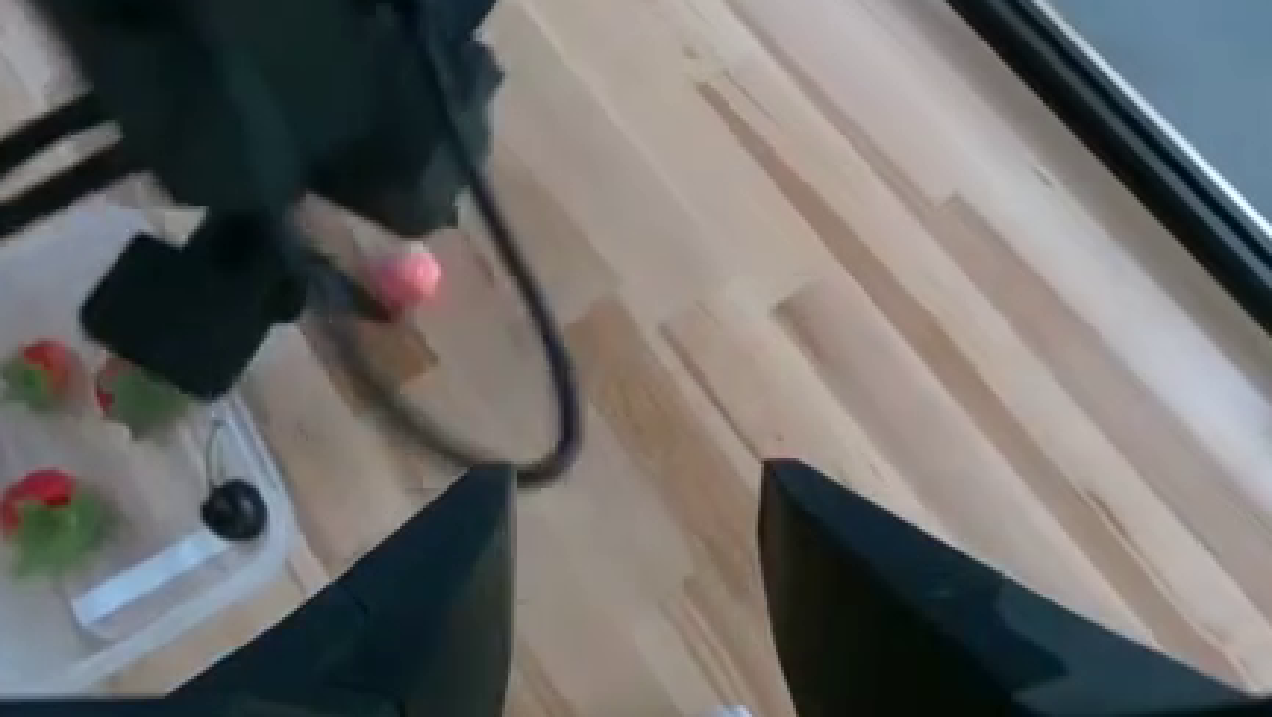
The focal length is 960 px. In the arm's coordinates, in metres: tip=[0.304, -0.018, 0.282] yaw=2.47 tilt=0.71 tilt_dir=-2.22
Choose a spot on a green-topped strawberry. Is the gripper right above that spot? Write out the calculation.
Green-topped strawberry: at (54, 512)
Spot straight below the gripper: (597, 641)
Offset right in the image ~ -0.214 m
Offset up in the image ~ 0.044 m
Image right, in the arm's axes = (cos(yaw), sin(yaw)) = (cos(2.47), sin(2.47)) = (-0.783, 0.622)
Image up, in the arm's axes = (-sin(yaw), cos(yaw)) = (-0.622, -0.783)
Move = offset right * image right + offset up * image up = -0.214 * (-0.783, 0.622) + 0.044 * (-0.622, -0.783) = (0.140, -0.168) m
New position = tip + move = (0.304, -0.018) + (0.140, -0.168) = (0.444, -0.186) m
Length of the move = sqrt(0.140**2 + (-0.168)**2) = 0.219 m
Lined up (within 0.02 m)? 0.219 >= 0.02, so no
